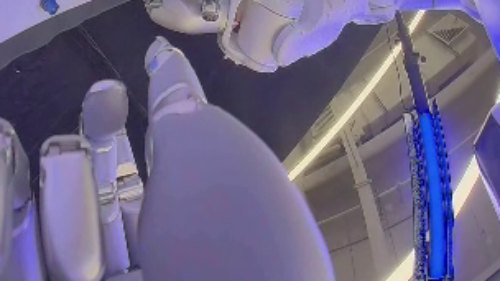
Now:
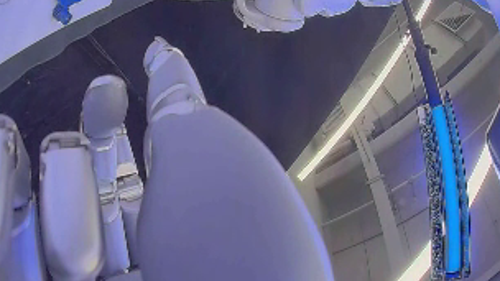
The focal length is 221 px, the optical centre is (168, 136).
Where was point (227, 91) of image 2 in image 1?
[216, 89]
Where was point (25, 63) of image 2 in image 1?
[12, 51]
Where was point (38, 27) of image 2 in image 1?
[26, 15]
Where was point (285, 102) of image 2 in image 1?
[274, 103]
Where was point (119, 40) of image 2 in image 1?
[109, 33]
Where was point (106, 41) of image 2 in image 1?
[96, 33]
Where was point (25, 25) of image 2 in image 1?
[12, 14]
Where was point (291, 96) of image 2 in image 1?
[281, 97]
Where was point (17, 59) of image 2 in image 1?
[4, 47]
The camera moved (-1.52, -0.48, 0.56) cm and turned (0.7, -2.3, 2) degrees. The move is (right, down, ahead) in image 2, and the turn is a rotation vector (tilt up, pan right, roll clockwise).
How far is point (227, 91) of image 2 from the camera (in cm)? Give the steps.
Same point in image 1: (216, 89)
Lens distortion: too large to triangulate
Depth ≈ 111.2 cm
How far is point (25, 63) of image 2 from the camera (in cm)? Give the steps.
Same point in image 1: (12, 51)
Lens distortion: too large to triangulate
Depth ≈ 27.5 cm
